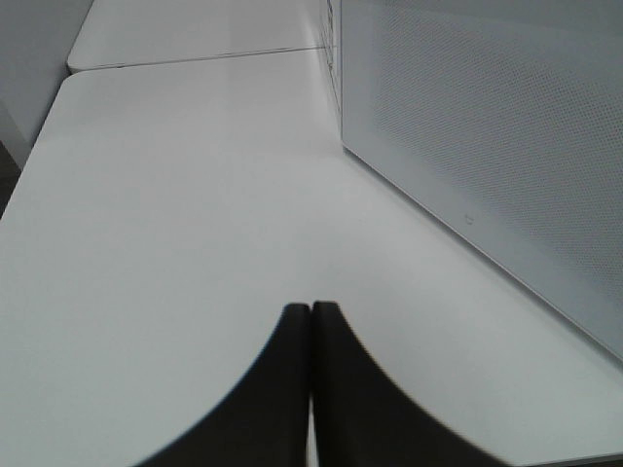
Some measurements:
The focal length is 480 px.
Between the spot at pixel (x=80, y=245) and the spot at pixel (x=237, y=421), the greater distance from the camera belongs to the spot at pixel (x=80, y=245).
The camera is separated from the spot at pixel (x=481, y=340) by 37.7 cm.
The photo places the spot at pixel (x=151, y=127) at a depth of 58.3 cm.
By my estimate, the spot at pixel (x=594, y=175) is 29.5 cm from the camera.
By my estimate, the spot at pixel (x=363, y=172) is 50.9 cm from the camera.
